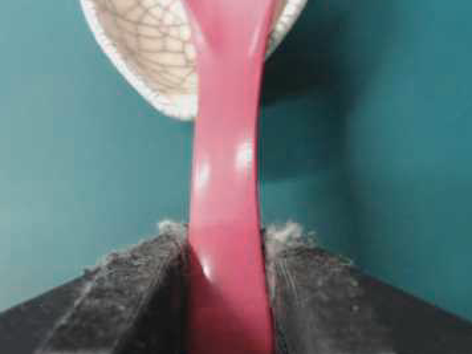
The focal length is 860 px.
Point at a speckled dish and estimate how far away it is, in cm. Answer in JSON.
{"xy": [133, 9], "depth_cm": 21.9}
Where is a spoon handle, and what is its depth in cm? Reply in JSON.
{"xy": [231, 321], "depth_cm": 15.5}
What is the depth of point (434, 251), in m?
0.19
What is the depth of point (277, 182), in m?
0.21
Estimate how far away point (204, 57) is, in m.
0.18
